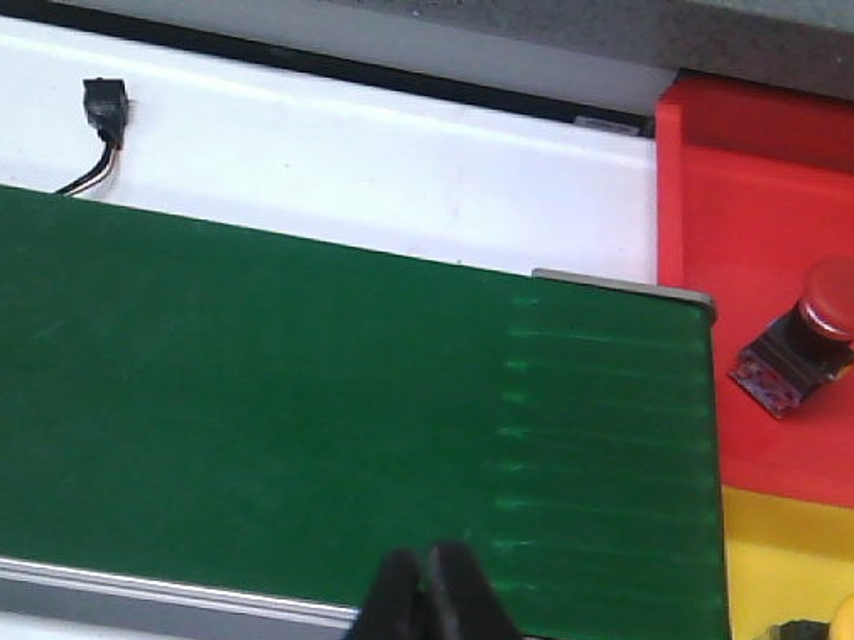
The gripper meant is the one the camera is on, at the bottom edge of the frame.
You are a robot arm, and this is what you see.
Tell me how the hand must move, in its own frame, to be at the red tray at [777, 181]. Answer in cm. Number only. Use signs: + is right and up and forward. 20.0, 1.1, 40.1
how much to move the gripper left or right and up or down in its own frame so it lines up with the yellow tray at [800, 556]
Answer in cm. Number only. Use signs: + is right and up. 16.2, -12.8
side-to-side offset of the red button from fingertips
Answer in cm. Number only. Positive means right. 17.0
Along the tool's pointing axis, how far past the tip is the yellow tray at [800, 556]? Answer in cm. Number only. 22.1
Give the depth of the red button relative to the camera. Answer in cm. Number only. 34.7
